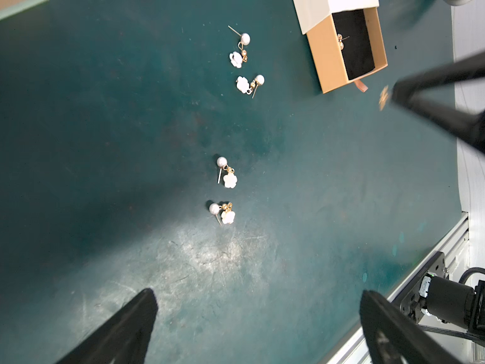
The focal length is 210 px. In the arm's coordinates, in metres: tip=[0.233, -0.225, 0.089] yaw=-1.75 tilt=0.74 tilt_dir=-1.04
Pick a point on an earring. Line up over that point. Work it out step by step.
Earring: at (229, 178)
Going straight down, the gripper lands at: (201, 257)
Offset right in the picture: about 0.022 m
Offset up in the picture: about 0.055 m
Picture right, in the arm's axes = (cos(yaw), sin(yaw)) = (cos(-1.75), sin(-1.75)) = (-0.178, -0.984)
Picture up, in the arm's axes = (-sin(yaw), cos(yaw)) = (0.984, -0.178)
Move = offset right * picture right + offset up * picture up = 0.022 * (-0.178, -0.984) + 0.055 * (0.984, -0.178) = (0.050, -0.031) m
Target = tip + move = (0.233, -0.225) + (0.050, -0.031) = (0.283, -0.256) m
Length of the move = sqrt(0.050^2 + (-0.031)^2) = 0.059 m
Already lined up (within 0.02 m)? 0.059 >= 0.02, so no
